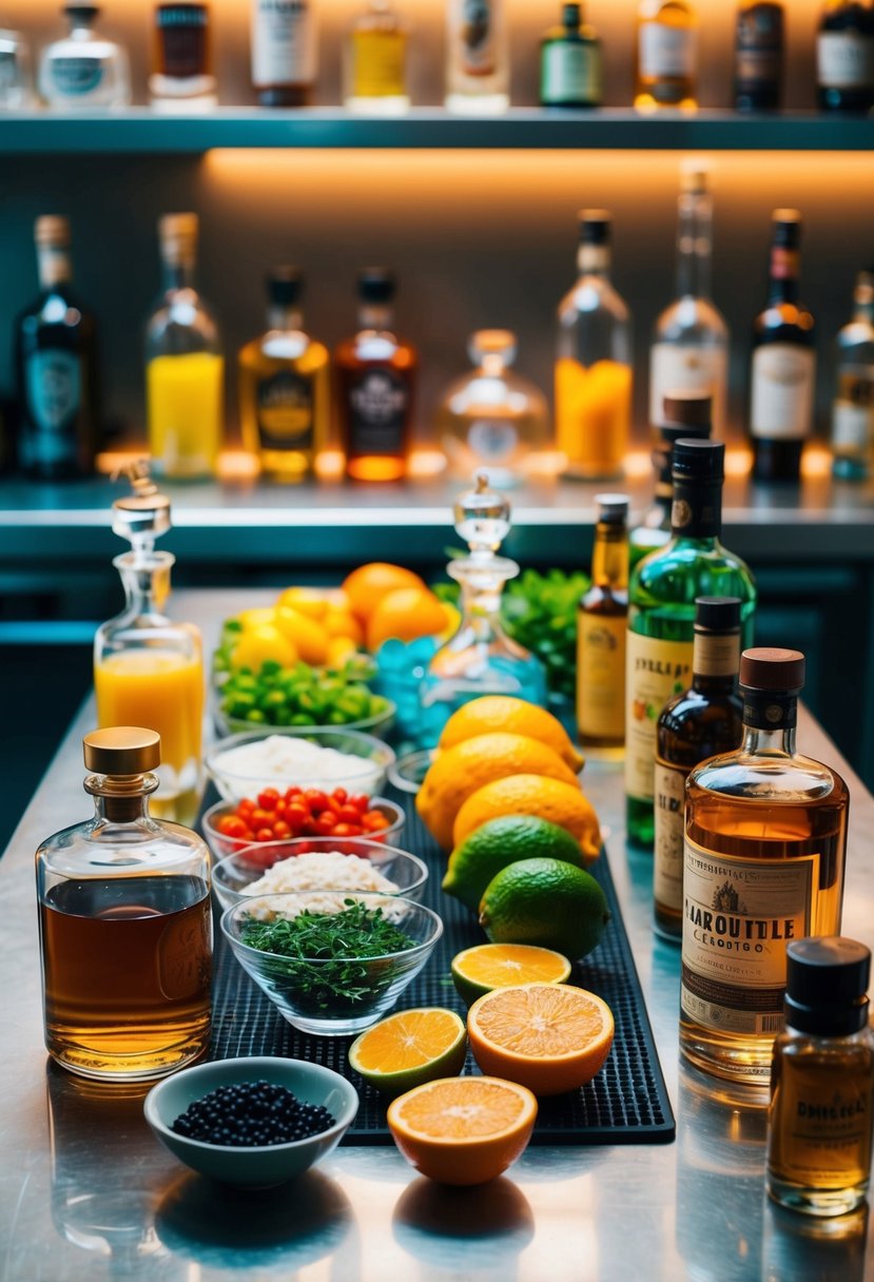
The black rubber bar mat — how wide is it in reality, in feet? -> Approx. 0.6 ft
Tell me how wide the bottle with wooden cap at (123, 924) is. Use feet. -> Approx. 0.3 ft
Is the width of the glass decanter with stopper at (153, 654) above 0.4 ft? -> No
What does the bottle with wooden cap at (123, 924) measure lengthwise, in feet? -> Approx. 0.6 ft
Which one's further back, the glass decanter with stopper at (153, 654) or the black rubber bar mat? -> The glass decanter with stopper
Longest visible extent of the green glass bottle at (676, 617), in feet? -> Approx. 0.8 ft
How much does the glass decanter with stopper at (153, 654) measure along its longest side, in feet? -> Approx. 0.8 ft
